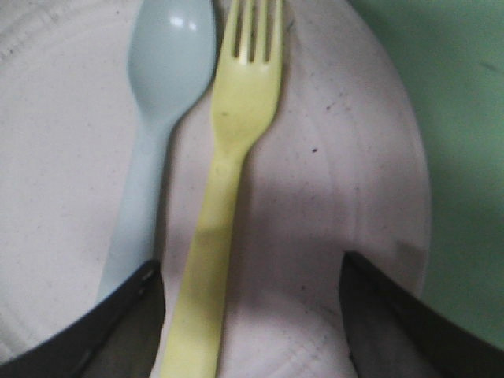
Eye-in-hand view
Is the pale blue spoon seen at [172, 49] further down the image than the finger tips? no
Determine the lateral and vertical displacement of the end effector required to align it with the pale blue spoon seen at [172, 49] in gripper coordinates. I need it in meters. 0.031 left; 0.066 up
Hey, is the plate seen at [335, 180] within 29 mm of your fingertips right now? no
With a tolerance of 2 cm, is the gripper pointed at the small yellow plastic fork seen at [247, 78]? no
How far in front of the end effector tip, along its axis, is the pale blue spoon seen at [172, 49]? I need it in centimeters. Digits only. 5.1
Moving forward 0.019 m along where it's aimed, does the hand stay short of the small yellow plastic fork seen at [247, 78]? yes
